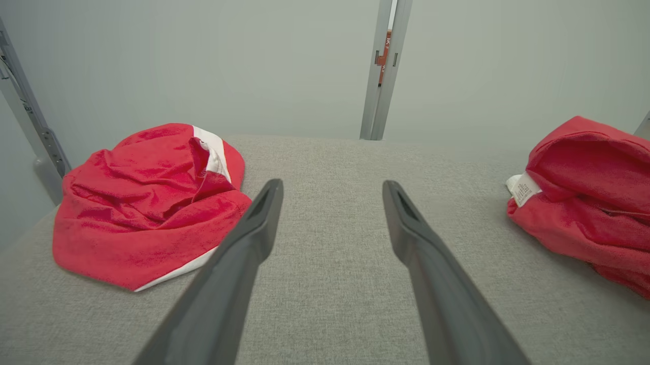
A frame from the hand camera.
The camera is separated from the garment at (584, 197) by 23.1 centimeters.
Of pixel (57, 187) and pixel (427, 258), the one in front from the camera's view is pixel (427, 258).
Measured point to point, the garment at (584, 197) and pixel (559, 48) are 71.9 centimeters apart.
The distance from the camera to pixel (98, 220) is 22.4 centimeters.
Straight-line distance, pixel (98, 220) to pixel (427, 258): 28.6 centimeters.
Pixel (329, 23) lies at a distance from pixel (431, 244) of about 68.4 centimeters.
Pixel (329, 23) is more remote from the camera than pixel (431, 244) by 55.1 centimeters.
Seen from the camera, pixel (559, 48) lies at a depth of 67.3 centimeters.
